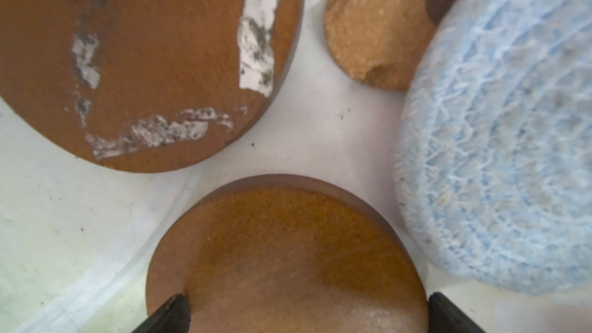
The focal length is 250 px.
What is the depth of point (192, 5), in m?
0.069
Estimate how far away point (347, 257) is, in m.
0.085
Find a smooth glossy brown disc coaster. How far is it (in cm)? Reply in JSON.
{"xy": [288, 292], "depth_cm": 9.1}
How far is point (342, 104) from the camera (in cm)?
8.3
